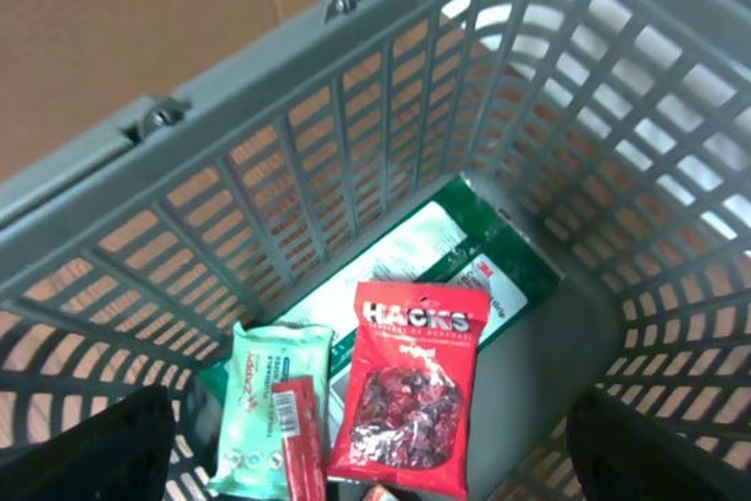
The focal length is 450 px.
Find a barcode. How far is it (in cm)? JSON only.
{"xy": [285, 401], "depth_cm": 34.4}
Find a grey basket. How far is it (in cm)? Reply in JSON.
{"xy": [612, 110], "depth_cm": 30.3}
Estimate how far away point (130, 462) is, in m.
0.082
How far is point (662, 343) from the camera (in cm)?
34.3
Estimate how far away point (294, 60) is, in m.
0.210
